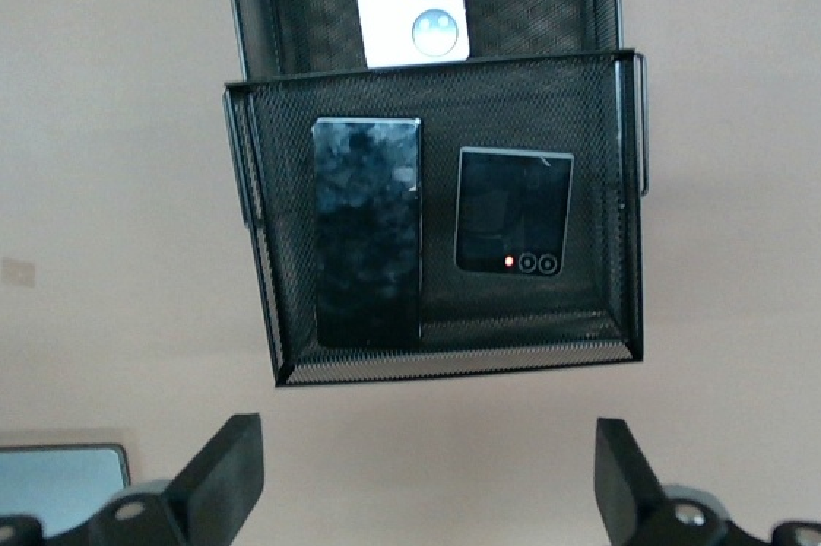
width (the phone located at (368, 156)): 0.07 metres
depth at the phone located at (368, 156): 0.36 metres
